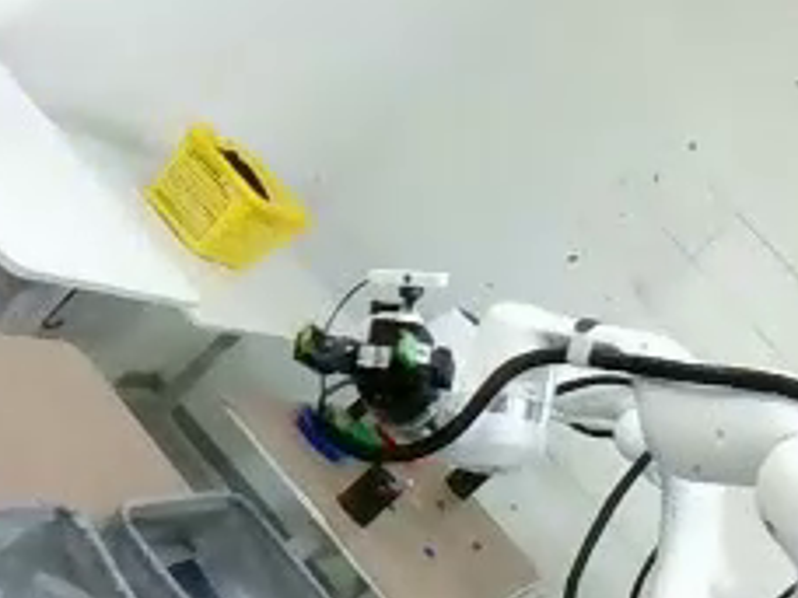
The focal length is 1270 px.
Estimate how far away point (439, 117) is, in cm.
383.1
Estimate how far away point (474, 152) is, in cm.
378.7
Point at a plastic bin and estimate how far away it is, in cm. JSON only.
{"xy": [246, 592], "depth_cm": 129.5}
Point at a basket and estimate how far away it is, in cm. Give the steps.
Location: (215, 197)
Opposite edges: (175, 156), (269, 250)
Span in the image = √((269 − 175)² + (250 − 156)²) = 133 px
Physical span ≈ 29.4 cm
Distance = focal length × physical span ÷ span in the image = 1270 × 29.4 ÷ 133 = 280.7 cm
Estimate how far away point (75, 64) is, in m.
2.546
